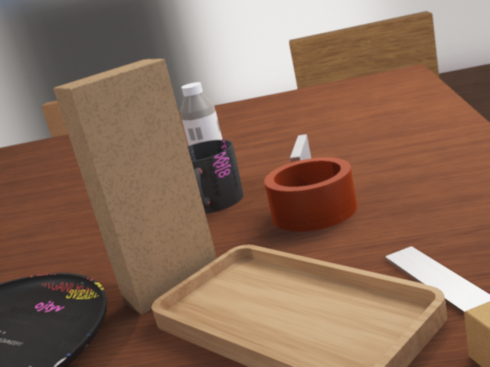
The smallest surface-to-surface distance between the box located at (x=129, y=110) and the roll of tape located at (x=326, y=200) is 9.5 cm.
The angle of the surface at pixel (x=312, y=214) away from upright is 0 degrees.
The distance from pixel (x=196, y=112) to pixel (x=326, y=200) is 35.8 cm.
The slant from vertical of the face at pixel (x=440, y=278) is 90 degrees.
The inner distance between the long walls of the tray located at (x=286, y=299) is 11.5 cm.
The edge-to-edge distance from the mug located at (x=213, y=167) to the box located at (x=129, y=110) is 9.7 cm.
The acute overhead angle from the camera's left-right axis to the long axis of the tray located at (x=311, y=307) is 43 degrees.
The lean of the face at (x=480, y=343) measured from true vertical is 0 degrees.
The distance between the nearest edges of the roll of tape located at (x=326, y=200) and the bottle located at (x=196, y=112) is 25.6 cm.
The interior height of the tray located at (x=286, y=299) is 1.2 cm.
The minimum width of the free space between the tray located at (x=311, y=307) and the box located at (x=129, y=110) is 0.8 cm.
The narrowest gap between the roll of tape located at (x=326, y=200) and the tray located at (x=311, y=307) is 6.7 cm.
